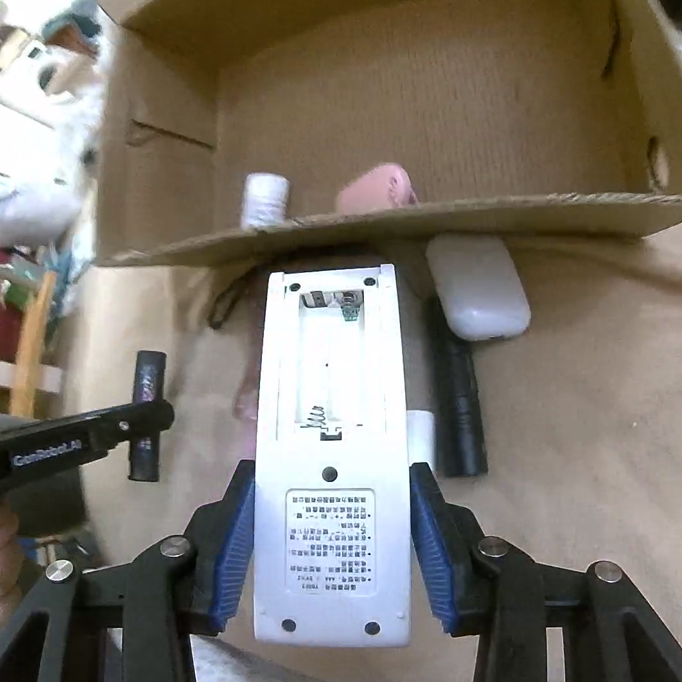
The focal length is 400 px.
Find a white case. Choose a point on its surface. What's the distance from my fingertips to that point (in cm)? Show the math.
Where the fingertips would meet: at (339, 481), depth ≈ 12.9 cm
White case: at (330, 543), depth ≈ 9.6 cm
Forward = object depth - fingertip depth = 9.6 - 12.9 = -3.3 cm
Right of the fingertips ≈ -0.3 cm
Down from the fingertips ≈ 0.8 cm
Distance = √(forward² + right² + down²) = √((-3.3)² + (-0.3)² + 0.8²) = 3.4 cm
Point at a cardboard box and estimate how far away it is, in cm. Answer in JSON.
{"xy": [506, 62], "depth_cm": 15.6}
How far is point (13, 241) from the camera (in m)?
1.329
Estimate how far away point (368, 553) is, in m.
0.094
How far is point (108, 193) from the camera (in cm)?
18.5
